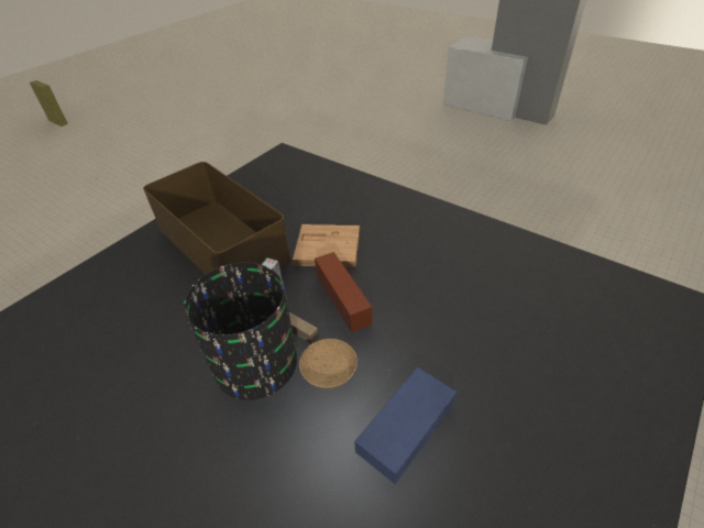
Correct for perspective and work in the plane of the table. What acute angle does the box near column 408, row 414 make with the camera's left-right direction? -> 50 degrees
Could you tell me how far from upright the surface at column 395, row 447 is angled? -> 90 degrees
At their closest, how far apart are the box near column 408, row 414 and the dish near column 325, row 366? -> 6.9 cm
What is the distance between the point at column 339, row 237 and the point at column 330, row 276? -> 14.9 cm
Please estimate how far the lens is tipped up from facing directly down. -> 47 degrees
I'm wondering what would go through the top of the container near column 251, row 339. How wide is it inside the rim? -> 13.4 cm
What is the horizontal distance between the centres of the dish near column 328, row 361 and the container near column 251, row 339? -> 12.2 cm
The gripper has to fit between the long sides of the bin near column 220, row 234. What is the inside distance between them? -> 14.2 cm
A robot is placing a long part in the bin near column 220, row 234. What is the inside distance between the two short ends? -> 29.6 cm
